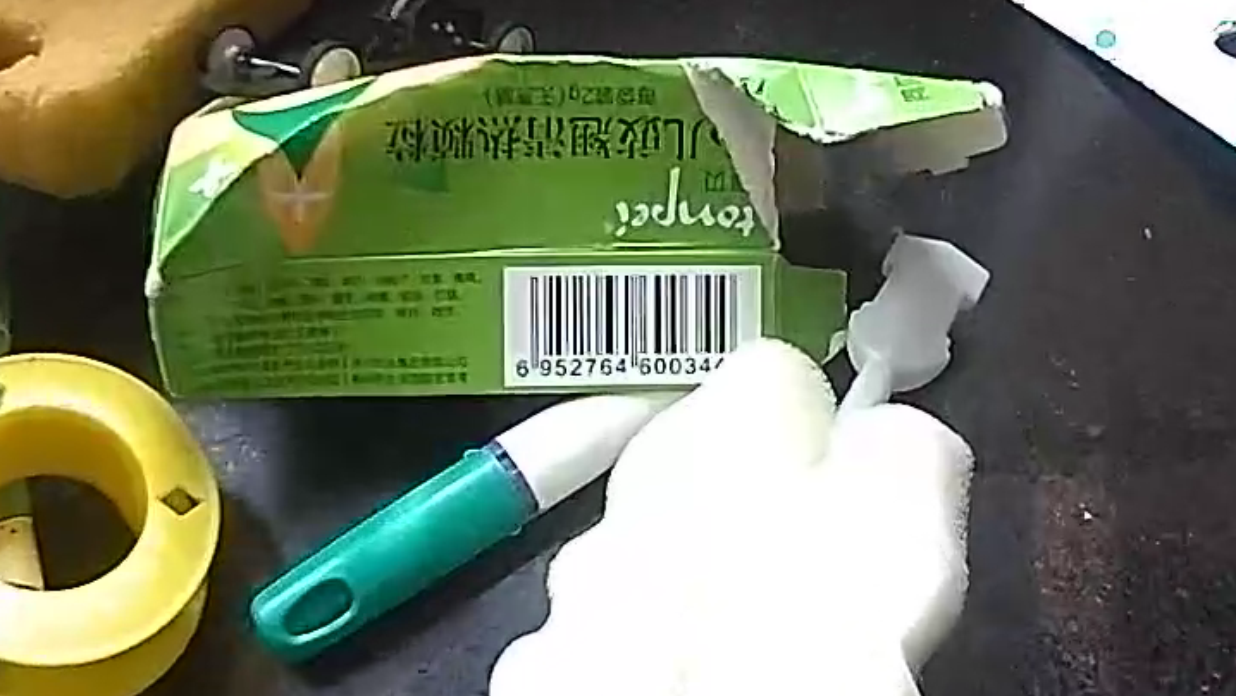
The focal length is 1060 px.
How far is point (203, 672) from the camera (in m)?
0.154
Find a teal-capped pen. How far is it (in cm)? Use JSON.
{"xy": [562, 447], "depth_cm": 16.3}
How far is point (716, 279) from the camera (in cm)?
16.6
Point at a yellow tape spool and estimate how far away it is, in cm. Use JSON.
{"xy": [83, 650], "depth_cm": 12.4}
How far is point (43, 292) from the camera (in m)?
0.186
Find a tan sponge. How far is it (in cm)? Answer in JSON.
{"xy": [55, 59], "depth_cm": 14.9}
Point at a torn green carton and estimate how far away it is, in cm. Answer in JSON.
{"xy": [494, 221], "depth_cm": 15.9}
